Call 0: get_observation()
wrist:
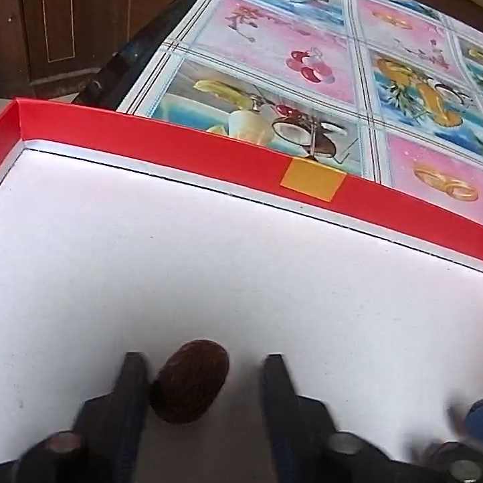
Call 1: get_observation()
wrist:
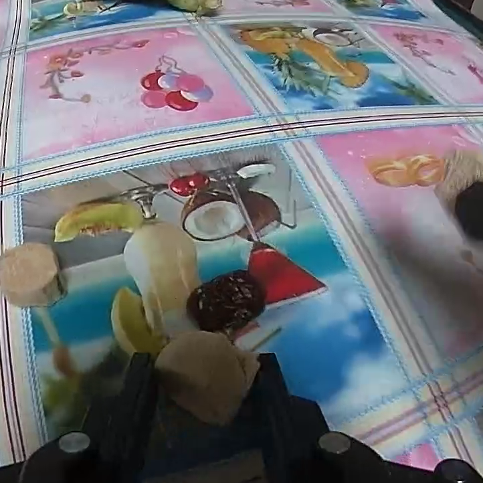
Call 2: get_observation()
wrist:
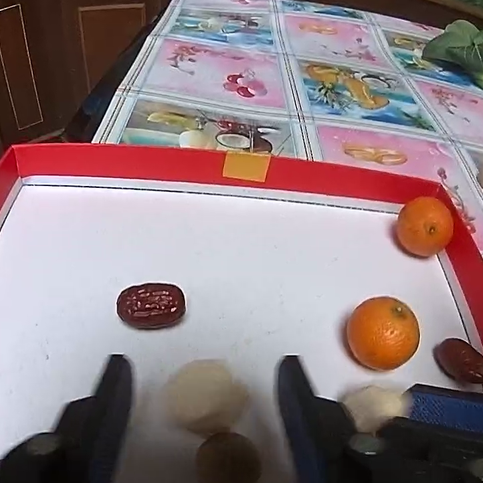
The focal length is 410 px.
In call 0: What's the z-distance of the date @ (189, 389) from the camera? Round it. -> Roughly 11 cm
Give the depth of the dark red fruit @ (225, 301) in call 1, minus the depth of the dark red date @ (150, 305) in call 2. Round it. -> -3 cm
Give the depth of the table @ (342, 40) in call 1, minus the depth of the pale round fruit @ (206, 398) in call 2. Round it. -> 14 cm
